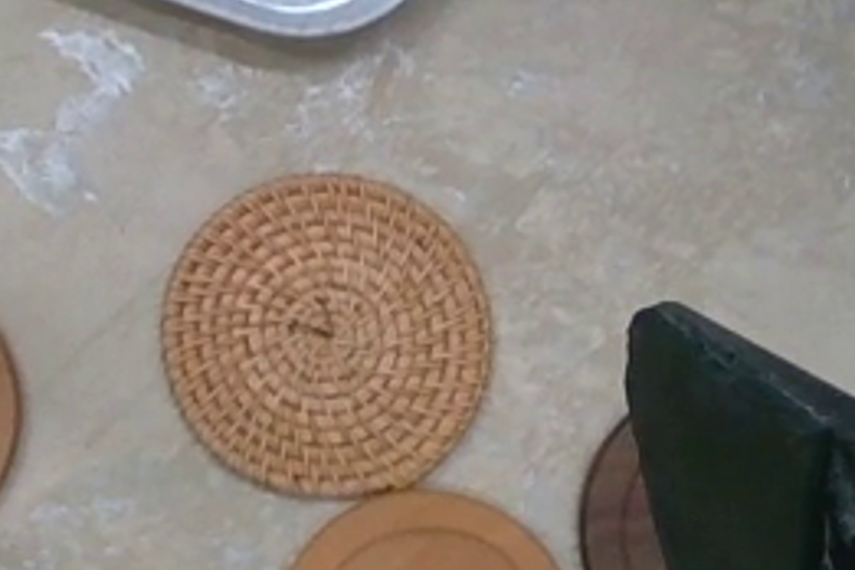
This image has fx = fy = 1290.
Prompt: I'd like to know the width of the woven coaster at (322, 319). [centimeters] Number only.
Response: 9.9

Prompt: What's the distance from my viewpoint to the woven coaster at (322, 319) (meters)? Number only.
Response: 0.389

